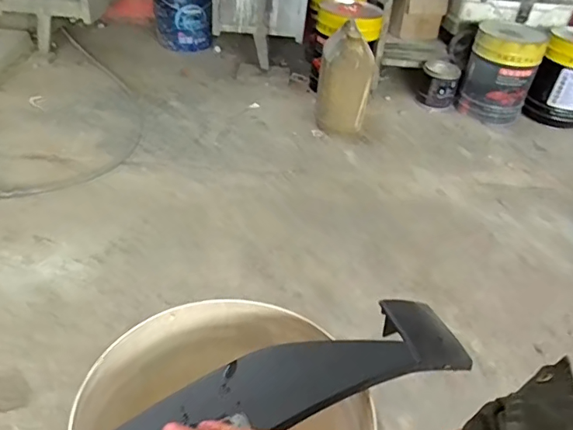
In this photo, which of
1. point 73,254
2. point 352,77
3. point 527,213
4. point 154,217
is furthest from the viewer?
point 352,77

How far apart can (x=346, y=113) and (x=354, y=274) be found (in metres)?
0.707

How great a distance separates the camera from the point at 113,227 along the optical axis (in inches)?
48.74

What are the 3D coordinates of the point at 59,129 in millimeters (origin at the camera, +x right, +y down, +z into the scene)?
(-752, -284, 1604)

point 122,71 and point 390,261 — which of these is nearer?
point 390,261

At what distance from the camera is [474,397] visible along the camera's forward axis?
94.9 cm

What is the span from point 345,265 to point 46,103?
120.8 centimetres

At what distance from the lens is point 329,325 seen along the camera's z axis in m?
1.058

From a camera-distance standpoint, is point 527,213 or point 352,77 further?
point 352,77

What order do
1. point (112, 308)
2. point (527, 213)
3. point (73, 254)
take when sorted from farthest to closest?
point (527, 213) → point (73, 254) → point (112, 308)

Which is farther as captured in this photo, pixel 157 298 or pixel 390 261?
pixel 390 261

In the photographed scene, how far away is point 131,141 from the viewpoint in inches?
62.36

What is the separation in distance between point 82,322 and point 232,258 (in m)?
0.375

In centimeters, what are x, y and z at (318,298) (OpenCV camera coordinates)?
(7.5, 19.5, 112.9)

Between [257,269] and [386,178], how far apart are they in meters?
0.612

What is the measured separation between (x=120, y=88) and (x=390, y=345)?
1.551 m

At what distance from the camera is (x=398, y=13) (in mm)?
1965

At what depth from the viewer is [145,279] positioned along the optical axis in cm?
112.3

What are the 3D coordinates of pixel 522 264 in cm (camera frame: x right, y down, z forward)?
(62.3, 13.0, 127.7)

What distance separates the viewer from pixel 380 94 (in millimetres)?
2048

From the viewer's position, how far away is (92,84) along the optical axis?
5.866 feet

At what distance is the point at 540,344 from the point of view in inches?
41.68

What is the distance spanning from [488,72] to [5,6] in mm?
1819
